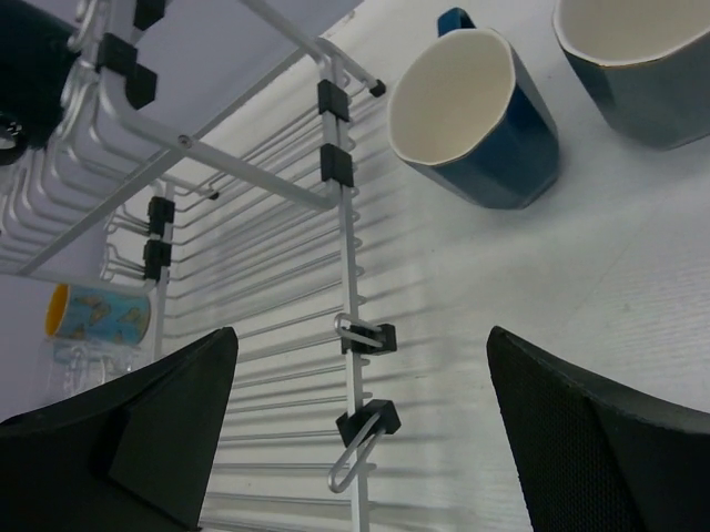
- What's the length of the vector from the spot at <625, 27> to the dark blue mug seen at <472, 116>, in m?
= 0.080
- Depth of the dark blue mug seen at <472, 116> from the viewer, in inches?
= 9.2
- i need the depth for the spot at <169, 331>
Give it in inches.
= 24.1
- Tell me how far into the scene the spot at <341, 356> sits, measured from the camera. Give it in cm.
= 39.8
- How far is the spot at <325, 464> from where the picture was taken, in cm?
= 38.1
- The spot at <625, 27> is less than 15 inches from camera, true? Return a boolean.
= true
